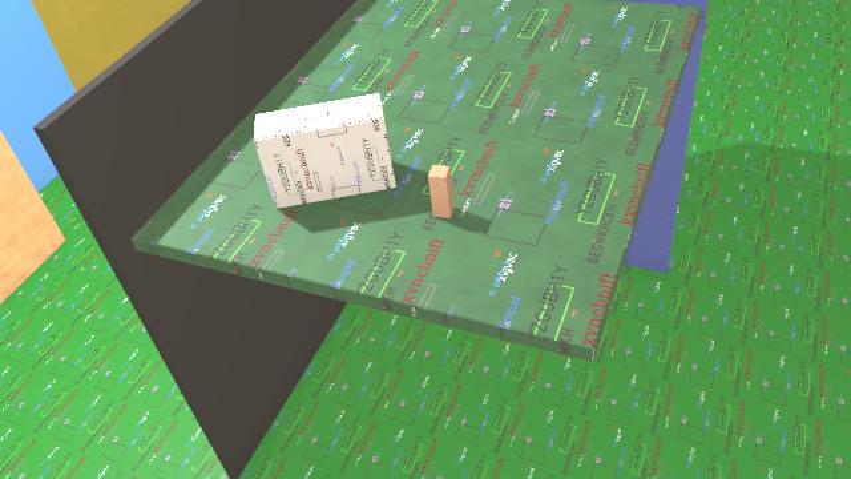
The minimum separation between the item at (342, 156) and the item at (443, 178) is 8.4 cm.
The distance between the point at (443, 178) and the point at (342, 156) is 17.0 cm.
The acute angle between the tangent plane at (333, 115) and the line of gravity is 90 deg.
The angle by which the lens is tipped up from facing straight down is 47 deg.
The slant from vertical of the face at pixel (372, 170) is 0 deg.
